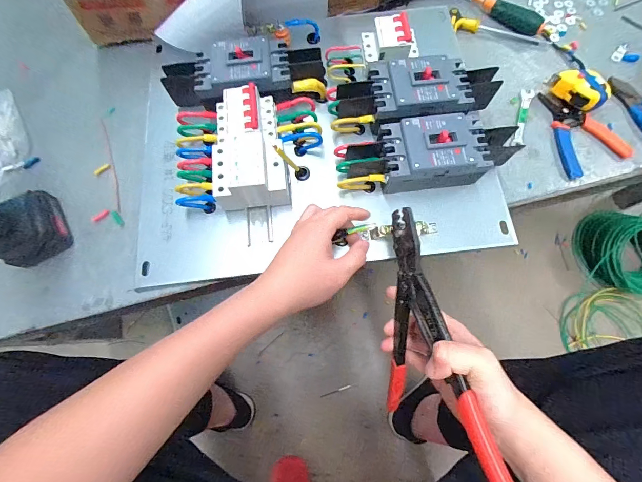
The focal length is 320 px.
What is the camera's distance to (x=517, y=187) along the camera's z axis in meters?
0.46

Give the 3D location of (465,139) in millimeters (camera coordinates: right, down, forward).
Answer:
(180, -126, 393)

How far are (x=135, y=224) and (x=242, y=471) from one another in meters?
0.60

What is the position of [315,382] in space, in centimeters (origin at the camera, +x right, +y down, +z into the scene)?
(-1.3, 33.9, 78.4)

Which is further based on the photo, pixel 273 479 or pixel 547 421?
pixel 273 479

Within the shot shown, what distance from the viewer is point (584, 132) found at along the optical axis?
0.49 m

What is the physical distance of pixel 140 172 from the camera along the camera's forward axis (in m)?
0.46

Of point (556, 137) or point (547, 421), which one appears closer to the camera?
point (547, 421)

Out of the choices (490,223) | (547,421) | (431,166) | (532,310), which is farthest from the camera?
(532,310)

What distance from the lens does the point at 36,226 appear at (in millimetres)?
393

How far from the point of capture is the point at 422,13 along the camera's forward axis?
0.51m

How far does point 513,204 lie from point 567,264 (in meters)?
0.58

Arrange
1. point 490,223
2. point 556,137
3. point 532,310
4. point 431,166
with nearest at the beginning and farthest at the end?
point 431,166 → point 490,223 → point 556,137 → point 532,310

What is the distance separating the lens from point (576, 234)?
0.88 metres

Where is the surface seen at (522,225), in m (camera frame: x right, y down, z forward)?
(0.559, -0.045, 0.882)

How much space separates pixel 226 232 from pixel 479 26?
55.7cm

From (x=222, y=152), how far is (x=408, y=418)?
642mm

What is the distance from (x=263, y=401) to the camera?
75.9 cm

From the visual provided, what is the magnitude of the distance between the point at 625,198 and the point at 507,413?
1.02 metres

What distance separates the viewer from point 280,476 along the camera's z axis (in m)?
0.72

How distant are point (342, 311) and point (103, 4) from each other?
28.83 inches

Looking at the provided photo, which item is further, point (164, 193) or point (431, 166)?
point (164, 193)

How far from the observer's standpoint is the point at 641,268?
0.83m
